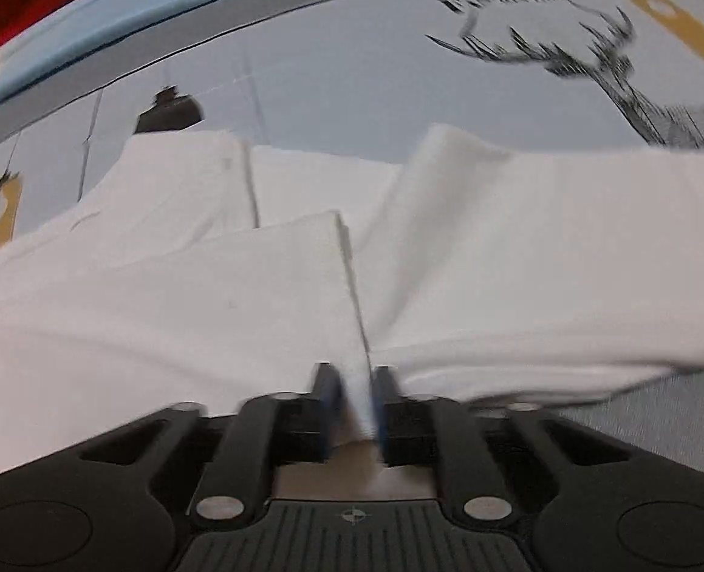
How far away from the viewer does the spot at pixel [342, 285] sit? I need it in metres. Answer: 0.173m.
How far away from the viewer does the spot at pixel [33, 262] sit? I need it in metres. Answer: 0.244m.
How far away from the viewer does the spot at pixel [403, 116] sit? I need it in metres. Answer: 0.252m.
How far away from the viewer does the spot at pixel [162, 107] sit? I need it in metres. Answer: 0.298m.
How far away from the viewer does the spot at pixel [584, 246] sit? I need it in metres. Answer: 0.195m.
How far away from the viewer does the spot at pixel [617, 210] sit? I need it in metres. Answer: 0.201m.
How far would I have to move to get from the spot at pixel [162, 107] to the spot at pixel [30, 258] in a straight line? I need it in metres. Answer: 0.145m.
